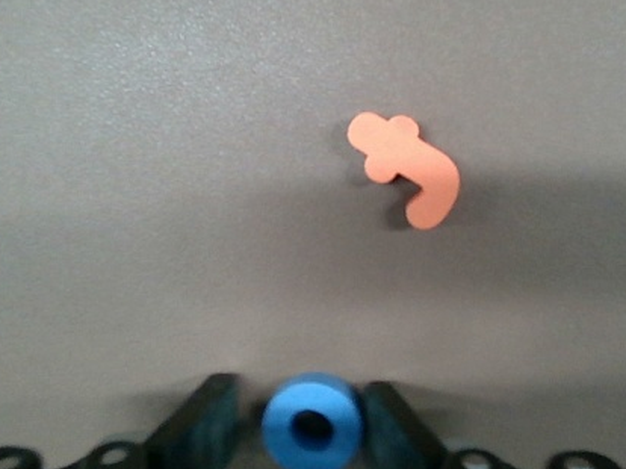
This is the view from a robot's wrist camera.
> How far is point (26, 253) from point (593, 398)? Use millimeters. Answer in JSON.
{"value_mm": 152}
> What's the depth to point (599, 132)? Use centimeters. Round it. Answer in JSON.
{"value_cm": 14}
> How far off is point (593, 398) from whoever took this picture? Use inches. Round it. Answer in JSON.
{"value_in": 6}
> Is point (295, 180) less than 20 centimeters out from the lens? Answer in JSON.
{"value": true}
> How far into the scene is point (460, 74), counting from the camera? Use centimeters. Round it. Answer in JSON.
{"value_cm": 14}
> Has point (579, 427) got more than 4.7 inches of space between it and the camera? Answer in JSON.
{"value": true}
